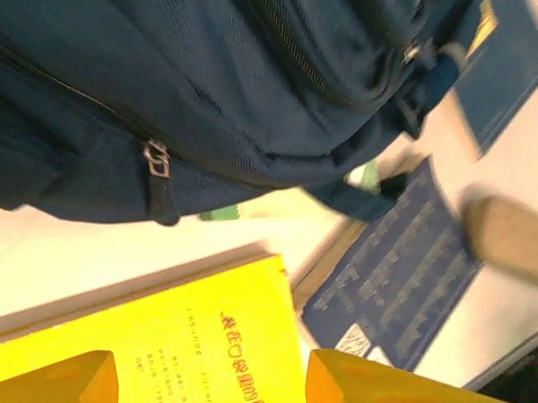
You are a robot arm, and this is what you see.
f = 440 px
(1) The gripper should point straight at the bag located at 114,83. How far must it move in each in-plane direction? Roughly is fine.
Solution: left by 0.03 meters, up by 0.05 meters
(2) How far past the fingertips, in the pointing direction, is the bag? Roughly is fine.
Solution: 0.07 meters
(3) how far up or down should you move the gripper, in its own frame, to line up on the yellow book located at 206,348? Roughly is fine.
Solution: down by 0.12 meters
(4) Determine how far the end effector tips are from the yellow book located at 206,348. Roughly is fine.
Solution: 0.18 meters
